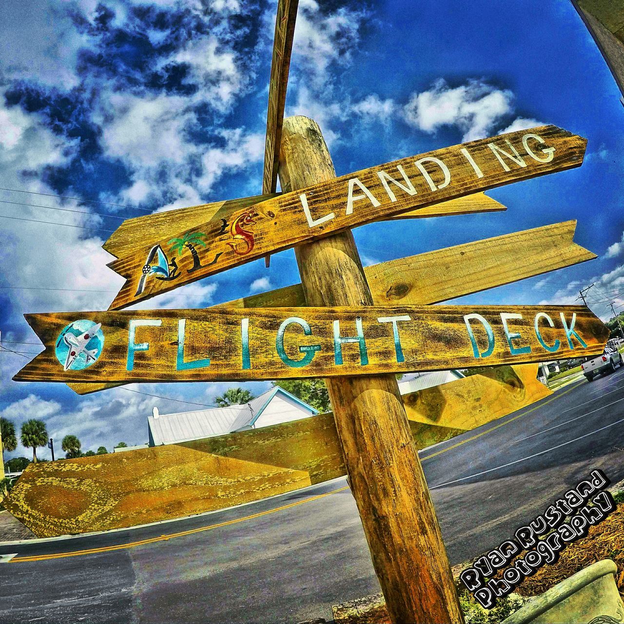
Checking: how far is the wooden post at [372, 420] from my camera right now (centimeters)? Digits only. 97.8
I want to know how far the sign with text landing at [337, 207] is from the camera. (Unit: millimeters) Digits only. 1129
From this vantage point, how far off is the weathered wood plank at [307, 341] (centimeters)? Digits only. 96.5
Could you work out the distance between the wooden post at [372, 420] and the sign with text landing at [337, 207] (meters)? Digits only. 0.501
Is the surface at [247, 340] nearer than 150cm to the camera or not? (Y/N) Y.
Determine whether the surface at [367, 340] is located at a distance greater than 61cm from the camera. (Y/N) Y.
